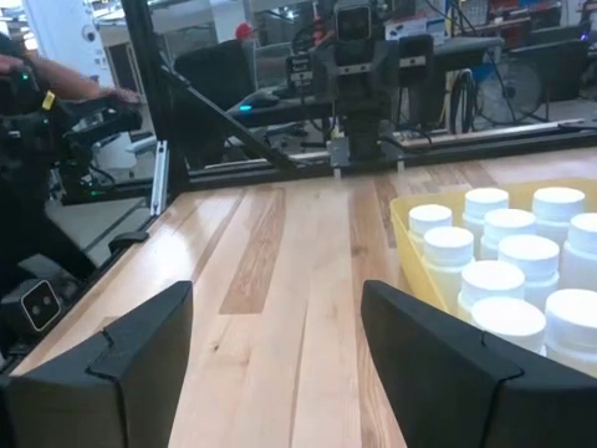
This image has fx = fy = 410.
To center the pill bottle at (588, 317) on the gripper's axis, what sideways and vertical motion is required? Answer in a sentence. Aiming the tool tip at the pill bottle at (588, 317) without moving forward requires 17.5 cm right and 6.5 cm down.
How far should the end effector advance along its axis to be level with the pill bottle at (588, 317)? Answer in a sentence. In the pointing direction, the distance still to close between the jaws and the pill bottle at (588, 317) is 8.8 cm.
